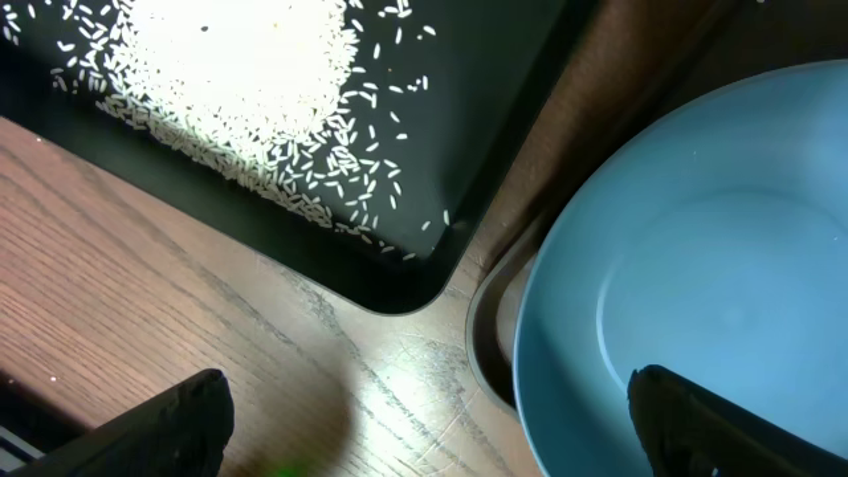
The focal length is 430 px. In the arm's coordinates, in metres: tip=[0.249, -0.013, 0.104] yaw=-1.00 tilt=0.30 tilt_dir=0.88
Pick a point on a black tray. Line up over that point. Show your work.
Black tray: at (493, 58)
Going straight down, the gripper lands at: (443, 288)
Gap right in the picture ≈ 0.019 m
Gap up in the picture ≈ 0.094 m
Picture right, in the arm's axes = (cos(yaw), sin(yaw)) = (cos(-1.00), sin(-1.00)) = (0.540, -0.841)
Picture up, in the arm's axes = (-sin(yaw), cos(yaw)) = (0.841, 0.540)
Move = gap right × picture right + gap up × picture up = 0.019 × (0.540, -0.841) + 0.094 × (0.841, 0.540) = (0.089, 0.035) m
Goal = tip + move = (0.249, -0.013) + (0.089, 0.035) = (0.338, 0.022) m
Length of the move = √(0.089² + 0.035²) = 0.096 m
Lined up before the move (within 0.02 m)? 0.096 ≥ 0.02, so no
